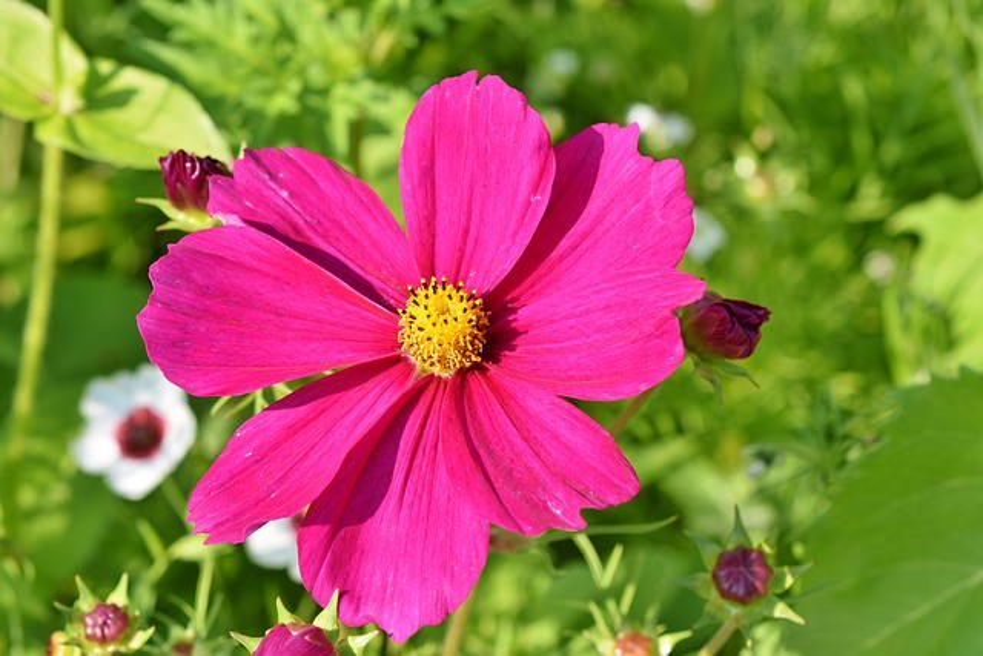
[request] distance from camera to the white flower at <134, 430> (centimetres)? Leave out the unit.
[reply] 33.3
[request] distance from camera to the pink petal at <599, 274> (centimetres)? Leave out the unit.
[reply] 22.9
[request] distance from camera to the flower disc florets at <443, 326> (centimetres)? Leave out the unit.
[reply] 23.3
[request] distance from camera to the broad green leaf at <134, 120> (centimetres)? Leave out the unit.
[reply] 30.3
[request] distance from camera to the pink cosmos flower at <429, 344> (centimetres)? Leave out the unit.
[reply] 23.6
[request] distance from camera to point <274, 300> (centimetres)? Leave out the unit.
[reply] 23.3
